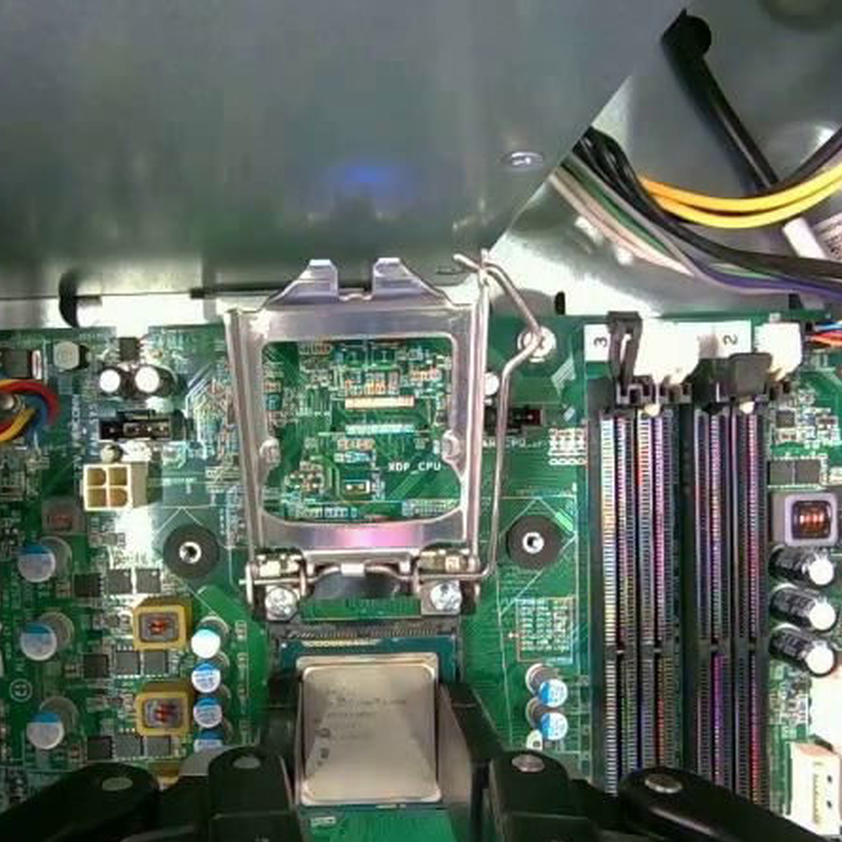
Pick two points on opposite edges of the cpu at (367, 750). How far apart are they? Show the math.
Physical size ≈ 3.2 cm
Edge pixels: (366, 655), (369, 803)
Size in the image = sqrt((369 - 366)^2 + (803 - 655)^2) = 148 px
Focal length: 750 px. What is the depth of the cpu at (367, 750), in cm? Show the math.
Distance = focal length * physical size / size in the image = 750 * 3.2 / 148 = 16.2 cm
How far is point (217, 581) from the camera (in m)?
0.166
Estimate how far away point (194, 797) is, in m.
0.108
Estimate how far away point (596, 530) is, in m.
0.165
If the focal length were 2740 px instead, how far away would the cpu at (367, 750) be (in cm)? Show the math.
Distance = focal length * physical size / size in the image = 2740 * 3.2 / 148 = 59.2 cm
